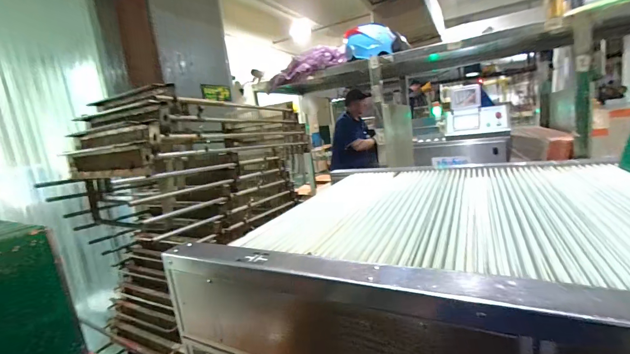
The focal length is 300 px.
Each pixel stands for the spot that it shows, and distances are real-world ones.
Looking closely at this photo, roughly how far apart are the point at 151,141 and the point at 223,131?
667mm

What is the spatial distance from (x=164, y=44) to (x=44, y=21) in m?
0.587

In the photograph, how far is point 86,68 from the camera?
54.78 inches

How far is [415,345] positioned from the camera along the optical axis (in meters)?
0.368

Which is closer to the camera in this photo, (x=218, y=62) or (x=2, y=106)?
(x=2, y=106)

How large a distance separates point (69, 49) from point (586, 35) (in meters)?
1.982

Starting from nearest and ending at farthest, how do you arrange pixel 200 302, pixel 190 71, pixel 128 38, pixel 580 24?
pixel 200 302 → pixel 580 24 → pixel 128 38 → pixel 190 71

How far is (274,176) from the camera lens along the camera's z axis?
1.101m

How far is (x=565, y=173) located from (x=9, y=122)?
191.0 centimetres

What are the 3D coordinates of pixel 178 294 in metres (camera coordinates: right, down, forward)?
(-0.264, 0.228, 0.578)

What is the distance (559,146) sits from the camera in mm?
997

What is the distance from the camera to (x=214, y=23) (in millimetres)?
2038

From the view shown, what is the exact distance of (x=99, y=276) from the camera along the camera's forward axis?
1.359 metres

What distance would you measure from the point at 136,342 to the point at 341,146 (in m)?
2.089

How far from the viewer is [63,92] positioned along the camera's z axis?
1318 millimetres

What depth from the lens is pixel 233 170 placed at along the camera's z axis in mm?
914

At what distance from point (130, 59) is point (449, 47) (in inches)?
60.94

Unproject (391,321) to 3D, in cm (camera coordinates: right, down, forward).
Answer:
(9.6, 18.3, 37.6)

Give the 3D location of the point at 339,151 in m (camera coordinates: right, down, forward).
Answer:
(0.215, -0.227, 2.665)

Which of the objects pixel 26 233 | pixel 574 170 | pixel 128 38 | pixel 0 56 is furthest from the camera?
pixel 128 38

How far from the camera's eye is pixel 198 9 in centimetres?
192.6

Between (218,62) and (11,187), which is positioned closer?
(11,187)
